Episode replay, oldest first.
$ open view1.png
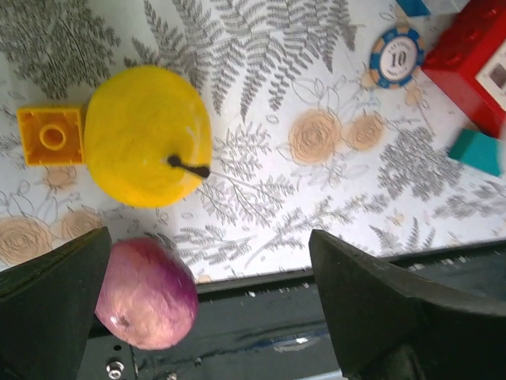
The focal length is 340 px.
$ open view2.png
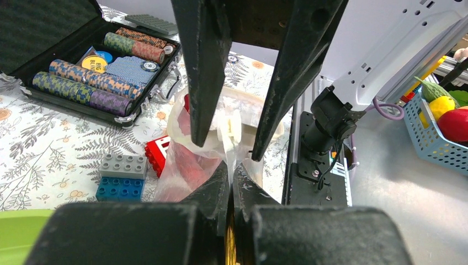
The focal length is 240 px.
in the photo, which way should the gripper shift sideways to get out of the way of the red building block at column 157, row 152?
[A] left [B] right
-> [B] right
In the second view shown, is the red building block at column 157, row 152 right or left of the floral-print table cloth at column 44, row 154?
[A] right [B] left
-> [A] right
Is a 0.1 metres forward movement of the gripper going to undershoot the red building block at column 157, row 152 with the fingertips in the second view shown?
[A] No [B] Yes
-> [B] Yes
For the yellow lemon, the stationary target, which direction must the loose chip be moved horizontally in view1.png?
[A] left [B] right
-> [A] left
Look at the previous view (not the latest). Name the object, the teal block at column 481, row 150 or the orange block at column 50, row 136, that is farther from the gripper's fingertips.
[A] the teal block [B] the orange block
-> [A] the teal block
